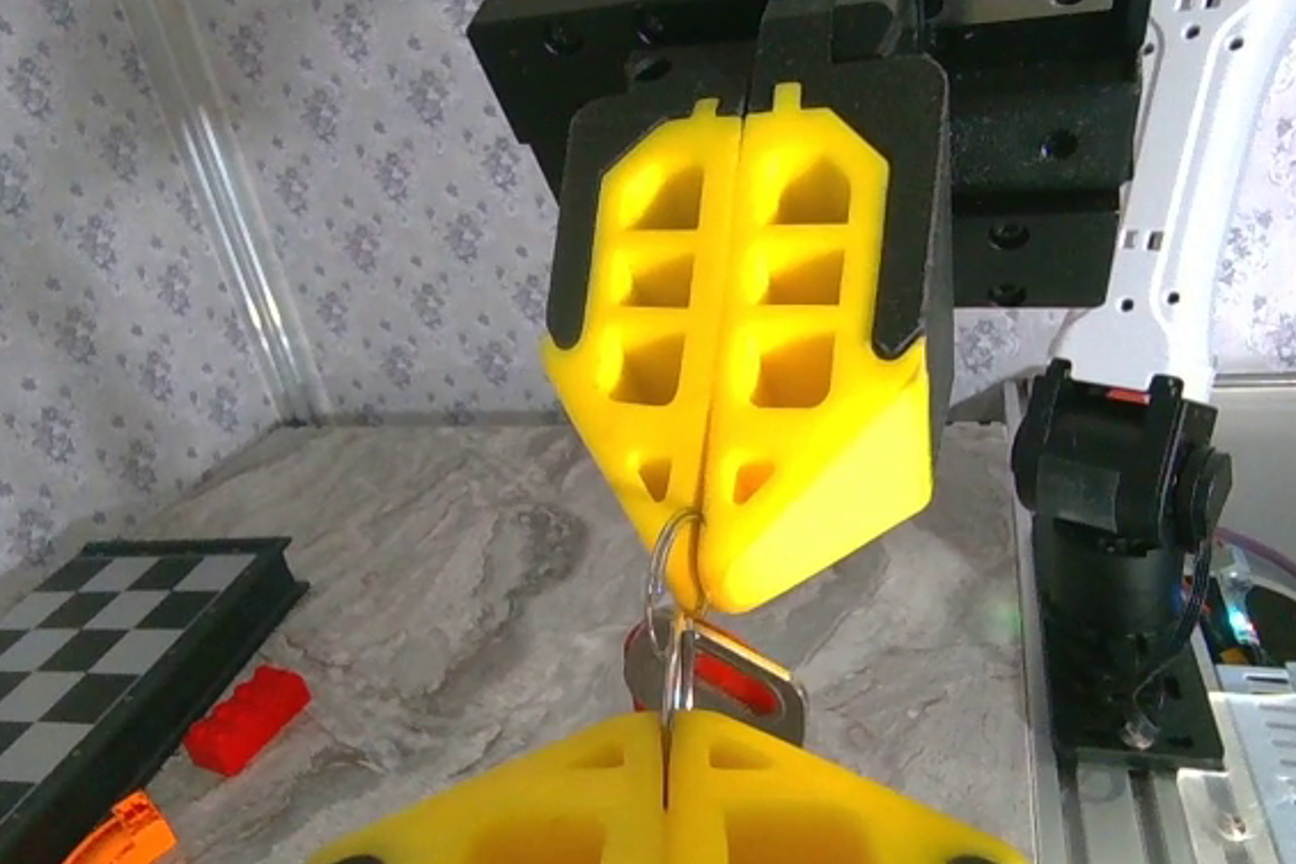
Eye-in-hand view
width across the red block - 33mm
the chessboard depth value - 506mm
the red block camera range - 499mm
